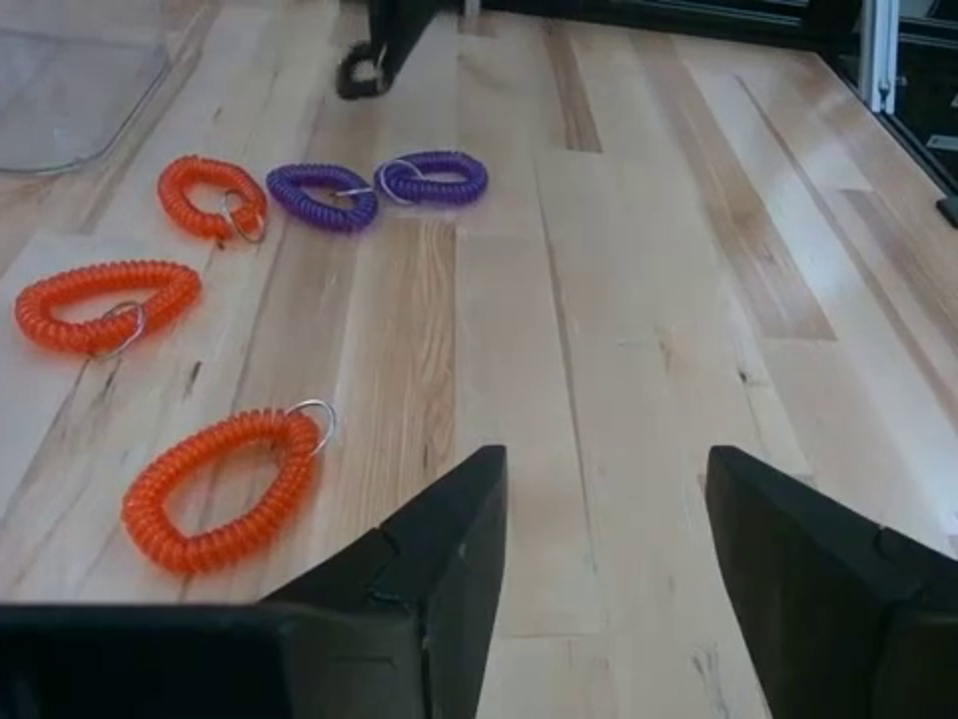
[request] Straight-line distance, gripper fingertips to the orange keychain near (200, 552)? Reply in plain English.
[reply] Something like 14.4 centimetres.
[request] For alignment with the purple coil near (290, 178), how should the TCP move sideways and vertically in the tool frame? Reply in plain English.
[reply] Shift it 14.2 centimetres to the left and 3.3 centimetres up.
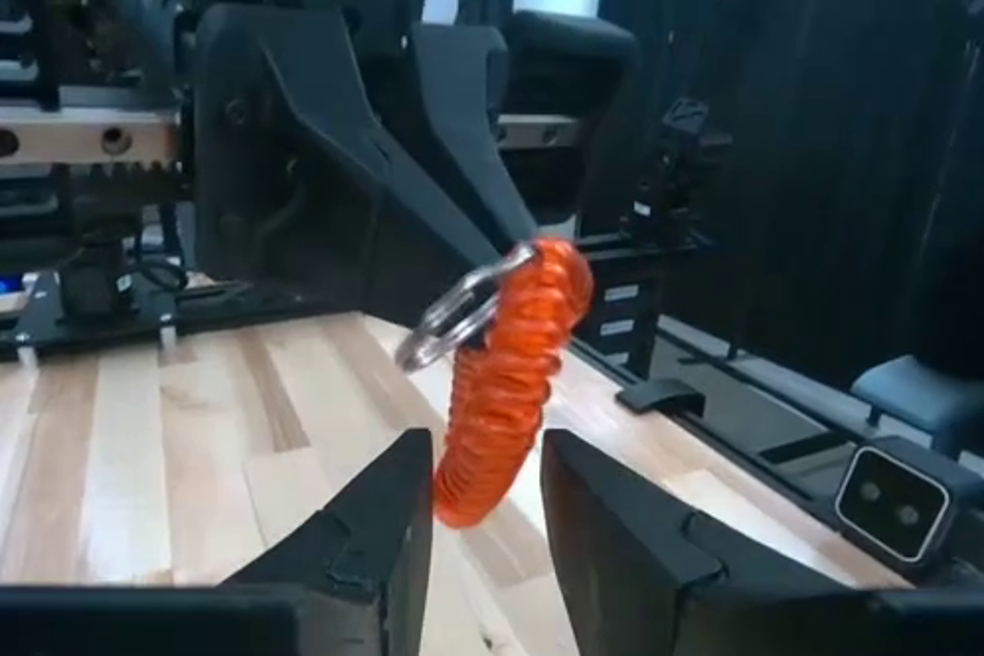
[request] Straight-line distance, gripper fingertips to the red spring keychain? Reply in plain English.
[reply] Something like 1.6 centimetres.
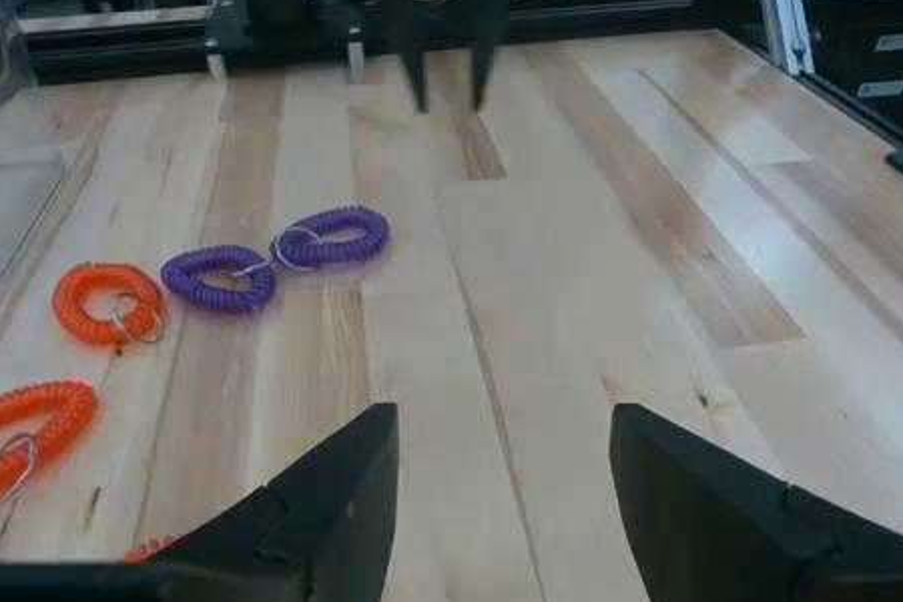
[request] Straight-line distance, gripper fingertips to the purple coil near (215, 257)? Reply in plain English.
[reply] Something like 24.2 centimetres.
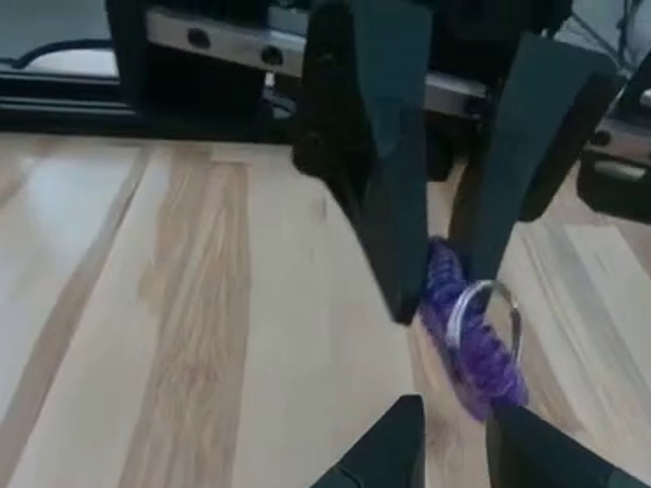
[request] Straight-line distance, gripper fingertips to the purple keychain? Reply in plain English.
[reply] Something like 1.1 centimetres.
